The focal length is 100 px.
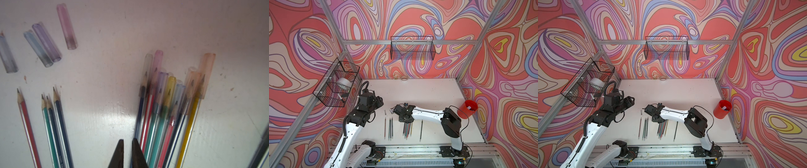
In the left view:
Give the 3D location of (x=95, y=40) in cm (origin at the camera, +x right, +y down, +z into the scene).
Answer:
(-4.9, -5.1, 12.8)

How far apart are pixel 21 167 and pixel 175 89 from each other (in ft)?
0.930

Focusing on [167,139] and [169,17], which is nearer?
[169,17]

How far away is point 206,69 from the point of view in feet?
0.405

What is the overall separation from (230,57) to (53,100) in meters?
0.227

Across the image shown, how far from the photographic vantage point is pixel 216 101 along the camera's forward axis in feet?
0.420

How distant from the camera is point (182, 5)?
116 mm

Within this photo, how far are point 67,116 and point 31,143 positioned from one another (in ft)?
0.264

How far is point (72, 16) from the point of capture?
12.6cm

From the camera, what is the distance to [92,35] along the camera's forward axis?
12.7 cm

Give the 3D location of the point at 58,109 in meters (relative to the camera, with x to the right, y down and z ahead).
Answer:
(-0.110, 0.034, 0.142)

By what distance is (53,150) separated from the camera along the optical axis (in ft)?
0.501

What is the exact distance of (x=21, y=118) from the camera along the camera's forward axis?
0.153 m

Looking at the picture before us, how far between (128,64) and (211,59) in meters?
0.095

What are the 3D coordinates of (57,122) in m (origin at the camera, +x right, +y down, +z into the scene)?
(-0.116, 0.055, 0.149)

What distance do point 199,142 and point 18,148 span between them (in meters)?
0.283

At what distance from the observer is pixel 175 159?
143mm

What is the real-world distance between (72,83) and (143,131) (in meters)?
0.113

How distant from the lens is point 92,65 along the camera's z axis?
13.3cm

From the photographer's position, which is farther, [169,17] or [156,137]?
[156,137]
